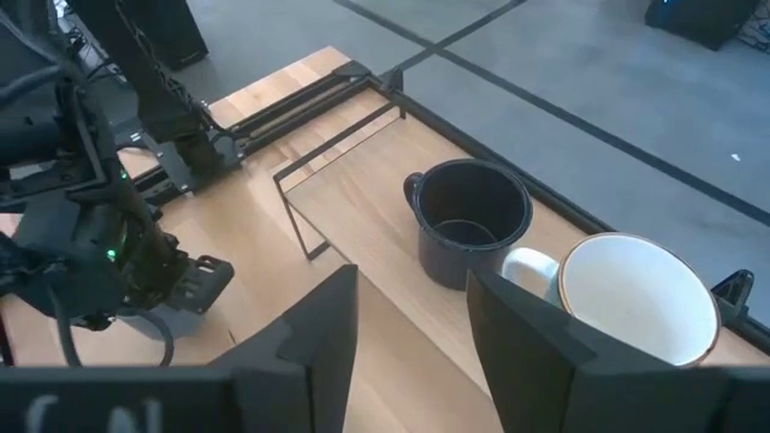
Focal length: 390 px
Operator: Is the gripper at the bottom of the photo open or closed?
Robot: The gripper is open, with a clear gap between its two fingers.
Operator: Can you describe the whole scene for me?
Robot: A dark mug and a white mug stand on a low wooden shelf on top of a wooden table. A black robot arm with cables is on the left, and the dark fingers of the camera's own gripper are in the foreground. Behind the table is a grey floor with some dark equipment near the edges.
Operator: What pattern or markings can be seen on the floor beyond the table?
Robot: The grey floor has dark straight lines that cross each other.
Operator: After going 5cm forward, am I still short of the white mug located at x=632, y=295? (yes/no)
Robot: yes
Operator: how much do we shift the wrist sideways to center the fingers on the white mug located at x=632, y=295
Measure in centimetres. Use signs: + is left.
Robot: -15.0
